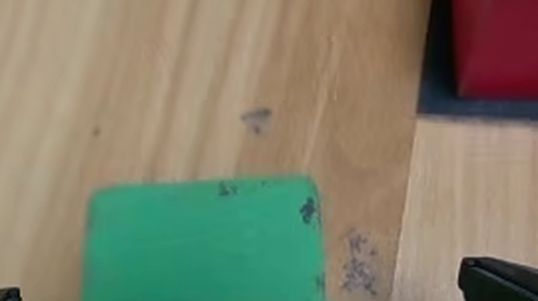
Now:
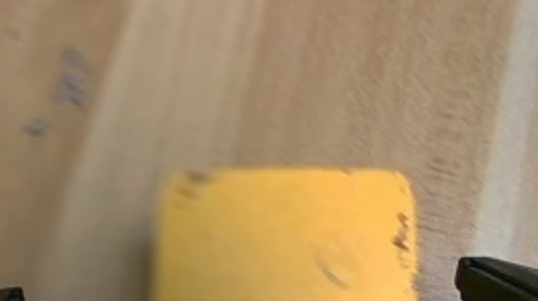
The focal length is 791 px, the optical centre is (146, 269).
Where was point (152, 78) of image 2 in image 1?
[443, 258]
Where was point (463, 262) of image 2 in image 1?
on the gripper
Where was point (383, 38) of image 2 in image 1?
out of view
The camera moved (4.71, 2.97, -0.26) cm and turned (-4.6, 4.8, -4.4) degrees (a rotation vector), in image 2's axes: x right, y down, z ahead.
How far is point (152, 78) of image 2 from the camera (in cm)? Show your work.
Same point in image 1: (443, 258)
Lens distortion: small
With the camera's turn undone = (443, 258) rotated by (4.6, -4.8, 4.4) degrees = (373, 215)
Shift in x = 373 − 152 = 221 px
Pixels from centre = 373 − 146 = 227 px
Depth = (focal length × move right − pixels from centre × move ahead) ÷ shift = (791 × 4.71 − 227 × (-0.26)) ÷ 221 = (3725.61 − (-59.02)) ÷ 221 = 3784.63 ÷ 221 = 17.1 cm
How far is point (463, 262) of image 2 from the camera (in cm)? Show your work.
Same point in image 1: it moves with the camera, so can't triangulate
Depth ≈ 12.3 cm
